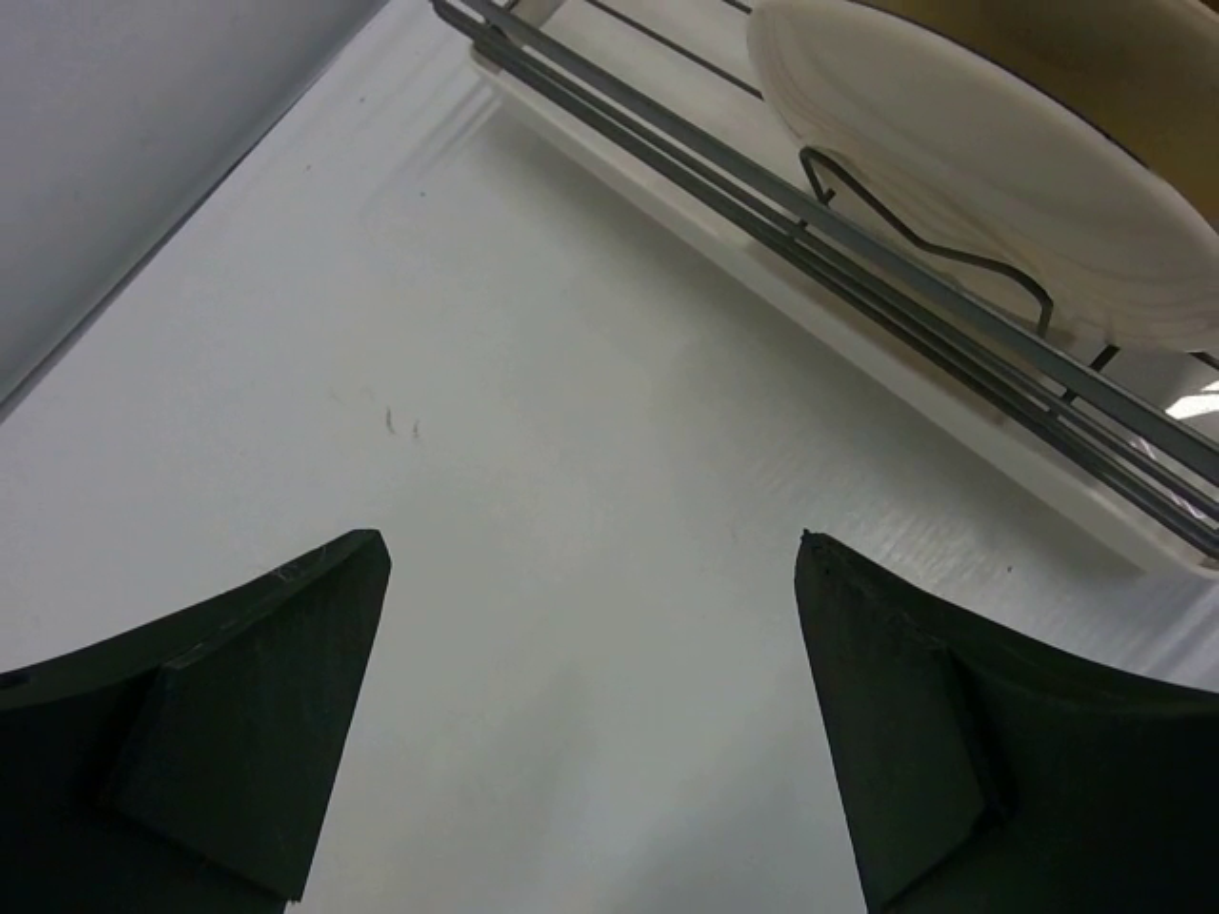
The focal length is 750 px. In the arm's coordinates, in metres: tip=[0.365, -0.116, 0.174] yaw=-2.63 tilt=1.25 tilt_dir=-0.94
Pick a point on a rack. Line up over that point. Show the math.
Rack: at (1077, 429)
Going straight down, the gripper lands at: (737, 641)
Error right in the image ~ 0.121 m
Error up in the image ~ 0.054 m
Image right, in the arm's axes = (cos(yaw), sin(yaw)) = (cos(-2.63), sin(-2.63)) = (-0.872, -0.490)
Image up, in the arm's axes = (-sin(yaw), cos(yaw)) = (0.490, -0.872)
Move = error right * image right + error up * image up = 0.121 * (-0.872, -0.490) + 0.054 * (0.490, -0.872) = (-0.079, -0.106) m
Target = tip + move = (0.365, -0.116) + (-0.079, -0.106) = (0.286, -0.222) m
Distance to move = sqrt((-0.079)**2 + (-0.106)**2) = 0.132 m
Lined up to begin with (within 0.02 m)? 0.132 >= 0.02, so no
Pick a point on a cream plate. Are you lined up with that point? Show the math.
Cream plate: at (976, 157)
Going straight down, the gripper lands at: (737, 641)
Error right in the image ~ 0.087 m
Error up in the image ~ 0.080 m
Image right, in the arm's axes = (cos(yaw), sin(yaw)) = (cos(-2.63), sin(-2.63)) = (-0.872, -0.490)
Image up, in the arm's axes = (-sin(yaw), cos(yaw)) = (0.490, -0.872)
Move = error right * image right + error up * image up = 0.087 * (-0.872, -0.490) + 0.080 * (0.490, -0.872) = (-0.037, -0.112) m
Target = tip + move = (0.365, -0.116) + (-0.037, -0.112) = (0.328, -0.228) m
Distance to move = sqrt((-0.037)**2 + (-0.112)**2) = 0.118 m
Lined up (within 0.02 m)? 0.118 >= 0.02, so no
